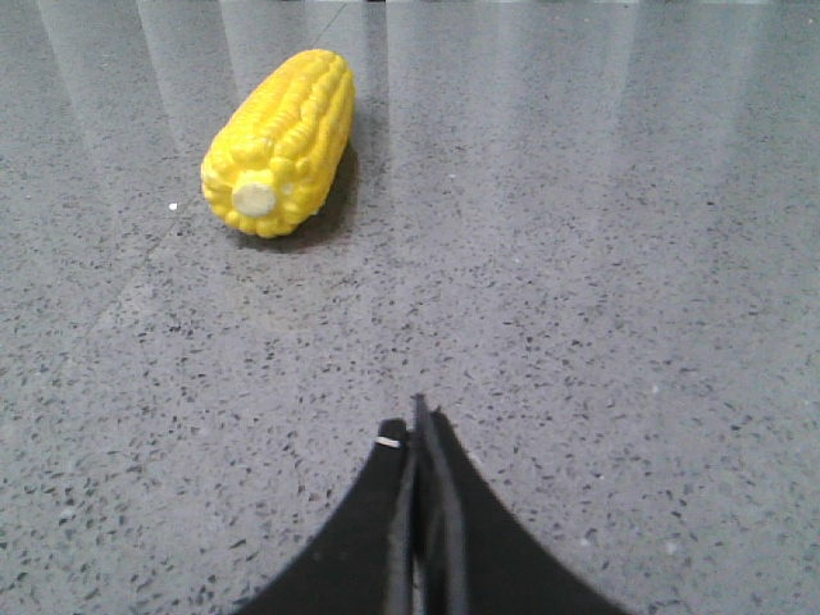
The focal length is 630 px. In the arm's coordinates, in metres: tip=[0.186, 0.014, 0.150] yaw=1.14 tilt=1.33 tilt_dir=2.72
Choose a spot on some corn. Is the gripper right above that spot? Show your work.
Corn: pixel (269, 165)
Spot straight below the gripper: (431, 593)
Gap right in the picture ≈ -0.053 m
Gap up in the picture ≈ 0.143 m
Picture right, in the arm's axes = (cos(yaw), sin(yaw)) = (cos(1.14), sin(1.14)) = (0.418, 0.909)
Picture up, in the arm's axes = (-sin(yaw), cos(yaw)) = (-0.909, 0.418)
Move = gap right · picture right + gap up · picture up = -0.053 · (0.418, 0.909) + 0.143 · (-0.909, 0.418) = (-0.152, 0.012) m
Target = tip + move = (0.186, 0.014) + (-0.152, 0.012) = (0.034, 0.026) m
Distance to move = √((-0.152)² + 0.012²) = 0.152 m
Lined up (within 0.02 m)? 0.152 ≥ 0.02, so no
